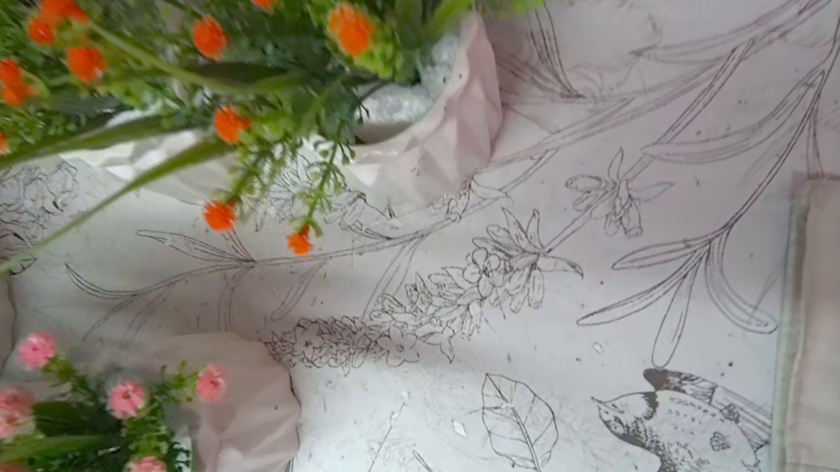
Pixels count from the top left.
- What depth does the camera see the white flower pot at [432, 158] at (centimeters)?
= 22.1
